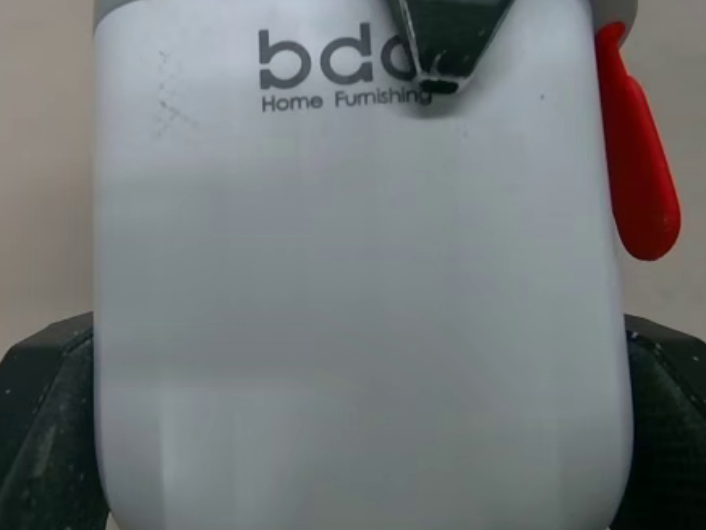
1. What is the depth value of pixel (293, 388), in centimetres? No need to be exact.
7 cm
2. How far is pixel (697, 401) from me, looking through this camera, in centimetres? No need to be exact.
7 cm
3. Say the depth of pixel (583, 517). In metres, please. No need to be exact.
0.07 m
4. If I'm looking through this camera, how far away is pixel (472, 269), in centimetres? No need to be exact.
7 cm
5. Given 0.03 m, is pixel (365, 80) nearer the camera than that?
no
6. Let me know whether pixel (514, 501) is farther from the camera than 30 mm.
yes
